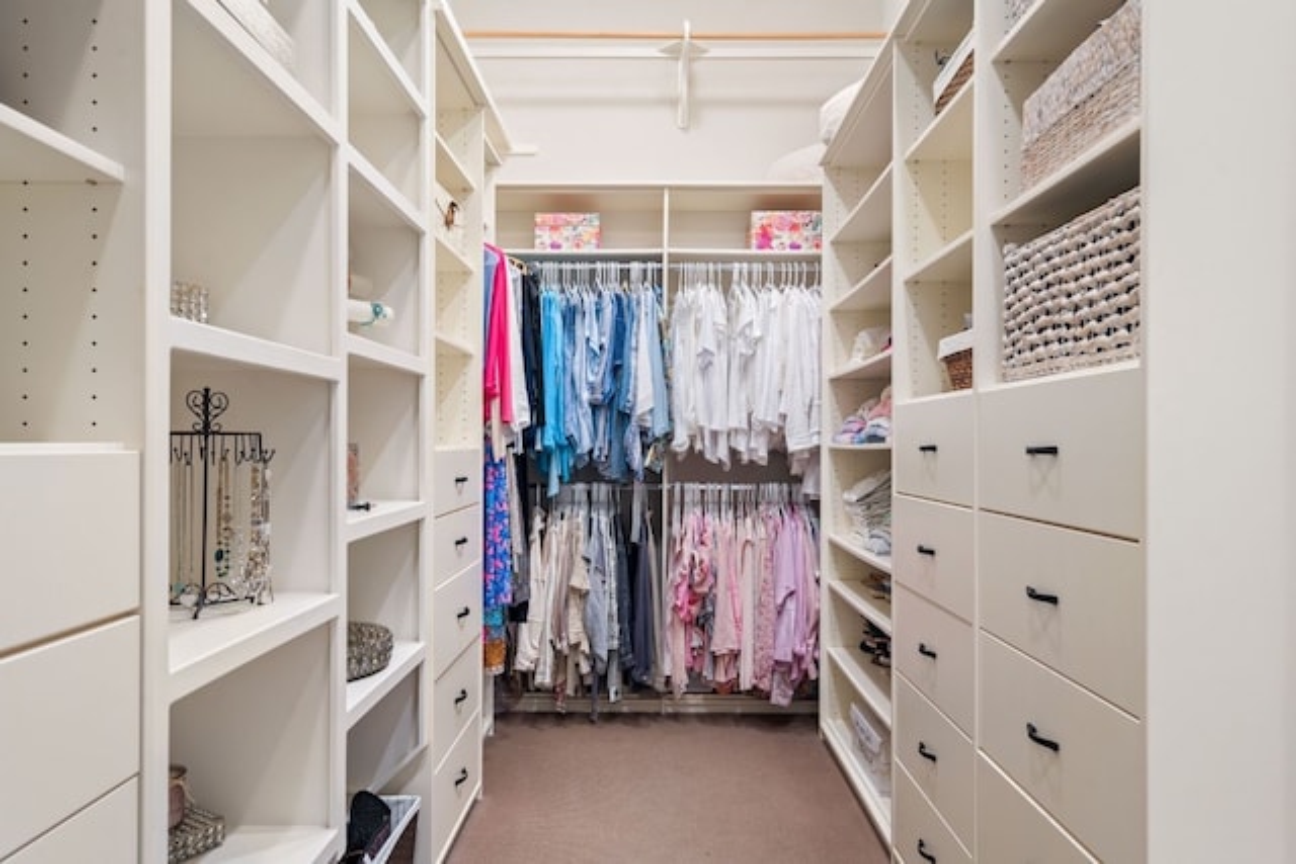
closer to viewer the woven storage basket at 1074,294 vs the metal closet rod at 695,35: The woven storage basket.
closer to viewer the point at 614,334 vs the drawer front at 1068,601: The drawer front at 1068,601.
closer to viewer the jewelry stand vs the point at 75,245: The point at 75,245.
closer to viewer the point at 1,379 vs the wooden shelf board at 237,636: The point at 1,379.
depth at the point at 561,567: 9.7 feet.
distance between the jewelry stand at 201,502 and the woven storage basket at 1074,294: 4.9 feet.
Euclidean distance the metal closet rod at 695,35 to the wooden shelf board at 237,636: 9.7 feet.
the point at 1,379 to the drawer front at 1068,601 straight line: 5.0 feet.
